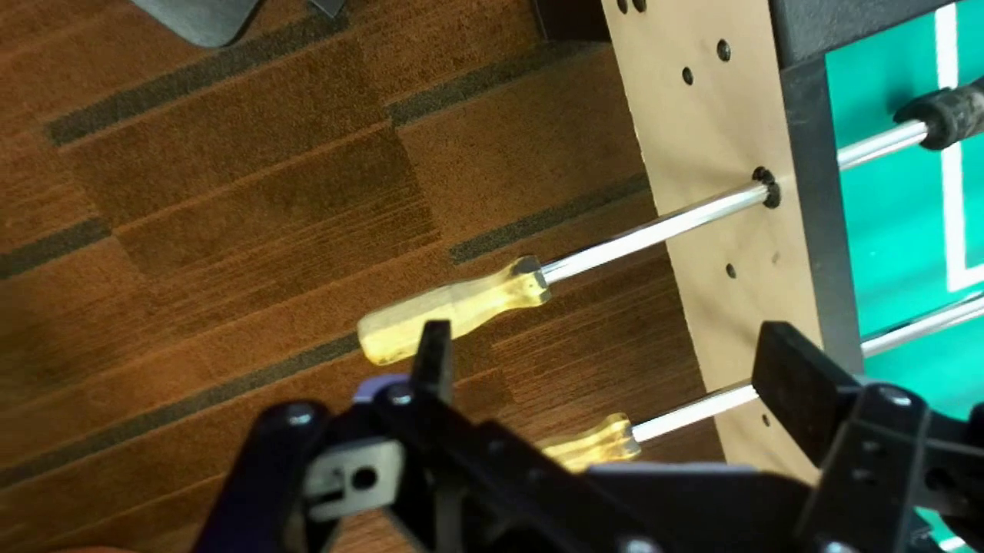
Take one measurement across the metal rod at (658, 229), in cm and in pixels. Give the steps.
Physical size ~ 16.3 cm
Opposite edges: (542, 275), (768, 187)
Size in pixels = sqrt((768 - 542)**2 + (275 - 187)**2) = 243 px
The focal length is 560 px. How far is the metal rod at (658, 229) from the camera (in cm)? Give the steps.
Distance from the camera = focal length * physical size / size in pixels = 560 * 16.3 / 243 = 37.6 cm
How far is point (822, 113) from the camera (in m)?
0.33
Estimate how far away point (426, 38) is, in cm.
106.8
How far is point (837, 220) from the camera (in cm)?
35.6
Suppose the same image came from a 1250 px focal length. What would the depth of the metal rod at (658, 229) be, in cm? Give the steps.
Distance from the camera = focal length * physical size / size in pixels = 1250 * 16.3 / 243 = 83.8 cm
